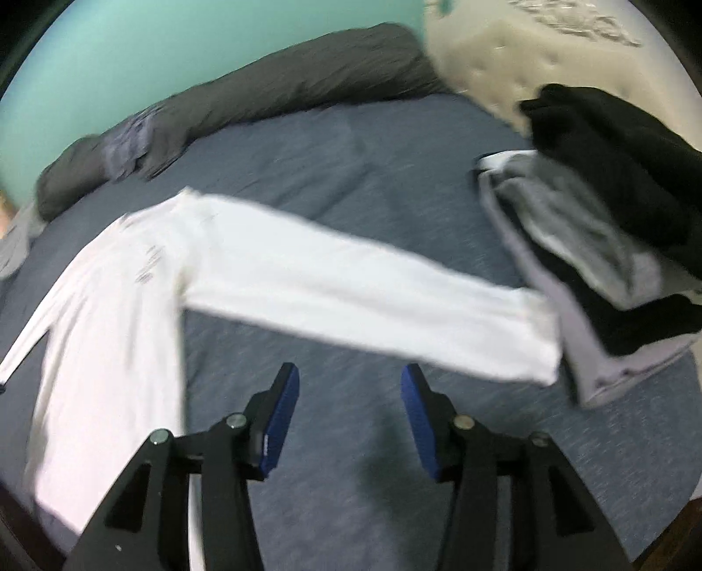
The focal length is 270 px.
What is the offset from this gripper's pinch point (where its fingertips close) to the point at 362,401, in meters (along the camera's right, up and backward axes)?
(0.009, -0.046, -0.086)

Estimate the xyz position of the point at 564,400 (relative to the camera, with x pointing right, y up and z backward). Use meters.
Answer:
(0.212, -0.098, -0.192)

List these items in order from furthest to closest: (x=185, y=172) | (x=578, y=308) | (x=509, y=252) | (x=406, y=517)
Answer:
(x=185, y=172) → (x=509, y=252) → (x=578, y=308) → (x=406, y=517)

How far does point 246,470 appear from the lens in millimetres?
65

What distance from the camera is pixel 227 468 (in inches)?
2.21

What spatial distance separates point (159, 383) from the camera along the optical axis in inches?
9.04

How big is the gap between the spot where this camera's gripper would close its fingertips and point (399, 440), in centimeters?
10.4

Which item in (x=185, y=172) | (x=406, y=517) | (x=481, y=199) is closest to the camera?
(x=406, y=517)

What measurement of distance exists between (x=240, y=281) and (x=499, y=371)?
0.296 metres

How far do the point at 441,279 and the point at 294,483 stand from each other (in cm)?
24.2

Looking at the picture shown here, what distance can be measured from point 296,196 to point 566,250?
37.7cm

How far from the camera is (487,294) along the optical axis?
0.845ft

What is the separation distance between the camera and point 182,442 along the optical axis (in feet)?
0.221

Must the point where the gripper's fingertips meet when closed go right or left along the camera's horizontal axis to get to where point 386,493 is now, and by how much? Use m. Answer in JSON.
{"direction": "right", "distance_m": 0.027}

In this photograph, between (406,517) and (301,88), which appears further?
(301,88)

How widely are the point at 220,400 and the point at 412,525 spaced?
203 mm

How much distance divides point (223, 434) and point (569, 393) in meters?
0.295

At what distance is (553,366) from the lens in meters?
0.199

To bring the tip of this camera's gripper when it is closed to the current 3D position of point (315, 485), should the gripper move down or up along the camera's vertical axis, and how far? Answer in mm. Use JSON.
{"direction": "down", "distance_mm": 105}

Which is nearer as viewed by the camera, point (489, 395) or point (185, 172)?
point (489, 395)

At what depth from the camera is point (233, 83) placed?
0.593 meters

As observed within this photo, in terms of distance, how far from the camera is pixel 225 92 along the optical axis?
1.976ft

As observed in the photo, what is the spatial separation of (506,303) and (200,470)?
27.9 centimetres

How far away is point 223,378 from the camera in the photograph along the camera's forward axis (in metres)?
0.240

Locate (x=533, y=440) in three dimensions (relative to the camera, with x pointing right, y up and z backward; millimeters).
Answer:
(58, -44, -62)

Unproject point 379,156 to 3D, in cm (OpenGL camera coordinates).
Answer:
(5.6, 27.8, -46.2)

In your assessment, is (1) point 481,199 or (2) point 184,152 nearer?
(1) point 481,199
